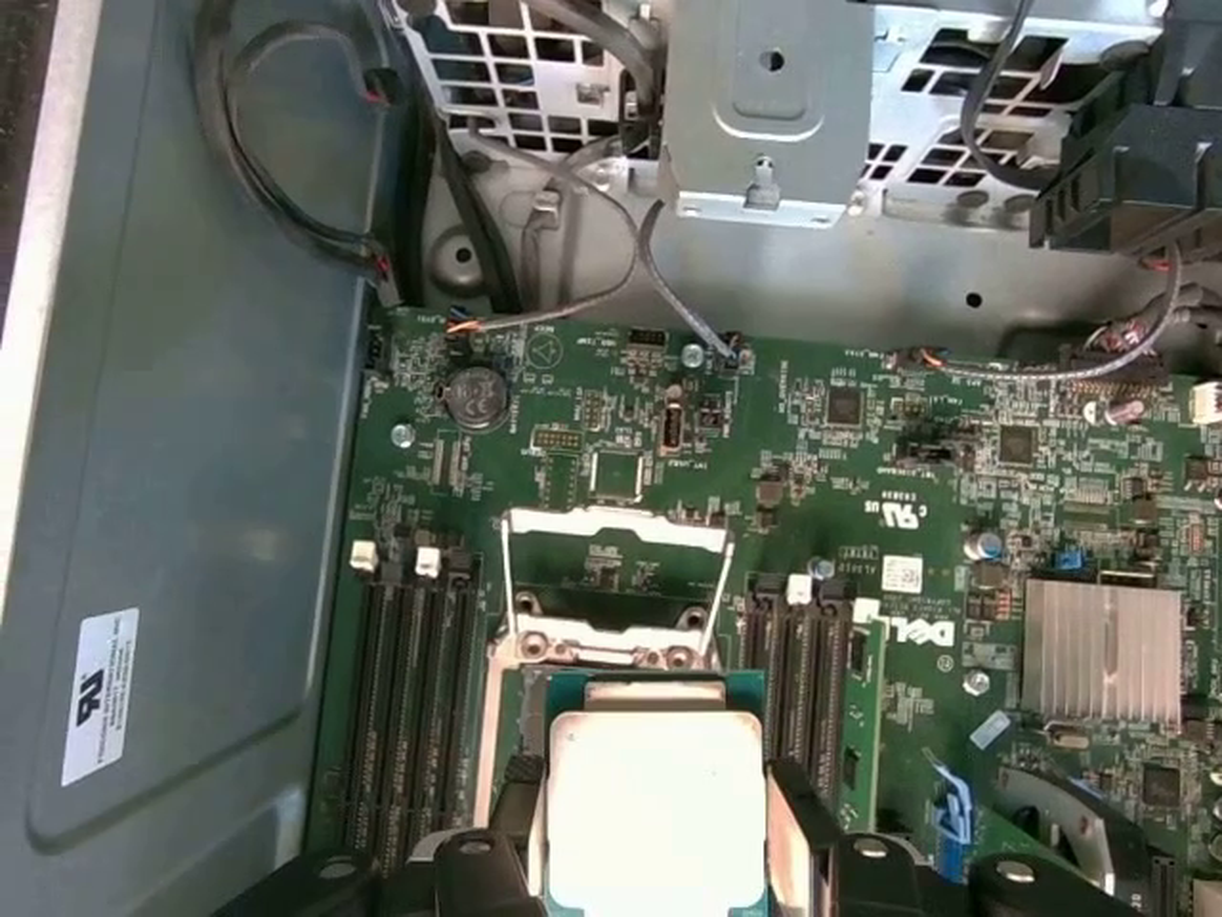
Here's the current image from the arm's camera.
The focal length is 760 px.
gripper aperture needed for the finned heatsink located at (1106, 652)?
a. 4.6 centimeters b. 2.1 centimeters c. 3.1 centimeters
a

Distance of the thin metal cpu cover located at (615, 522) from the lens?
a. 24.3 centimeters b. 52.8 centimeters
a

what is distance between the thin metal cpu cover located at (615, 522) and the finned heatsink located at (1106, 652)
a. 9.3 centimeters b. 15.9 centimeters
b

